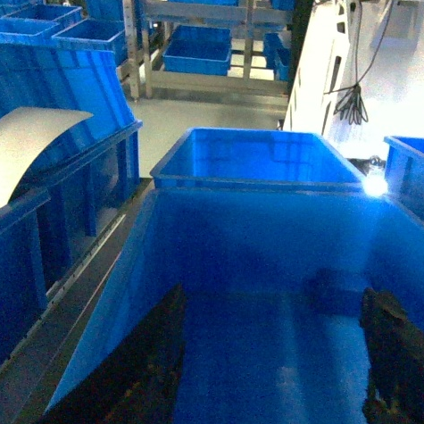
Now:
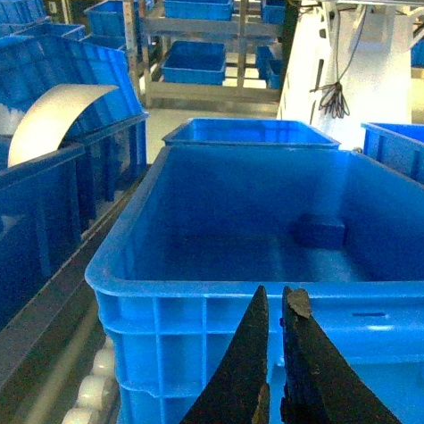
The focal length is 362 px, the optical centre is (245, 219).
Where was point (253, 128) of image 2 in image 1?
[261, 140]
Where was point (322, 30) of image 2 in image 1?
[341, 24]
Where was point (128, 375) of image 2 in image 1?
out of view
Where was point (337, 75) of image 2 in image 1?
[356, 76]
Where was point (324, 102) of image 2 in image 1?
[340, 106]
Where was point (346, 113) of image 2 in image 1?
[364, 120]
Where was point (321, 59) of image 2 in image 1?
[338, 56]
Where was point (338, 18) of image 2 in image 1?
[360, 10]
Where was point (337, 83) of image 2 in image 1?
[356, 85]
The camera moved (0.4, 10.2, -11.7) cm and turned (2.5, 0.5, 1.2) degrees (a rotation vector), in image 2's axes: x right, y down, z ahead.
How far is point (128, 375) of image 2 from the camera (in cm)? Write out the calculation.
Match in image 1: out of view, so can't triangulate
Depth by eye ~ 22.1 cm
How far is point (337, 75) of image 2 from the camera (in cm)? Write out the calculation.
Match in image 1: (356, 76)
Lens distortion: small
With the camera's turn undone = (356, 76) rotated by (-2.5, -0.5, -1.2) degrees = (348, 92)
Shift in y = 92 - 75 = 17 px
Pixels from centre = 92 - 219 = -127 px
Depth = (focal length * move down - pixels from centre * move ahead) / shift = (362 * 10.2 - (-127) * (-11.7)) / 17 = (3692.4 - 1485.9) / 17 = 2206.5 / 17 = 129.8 cm
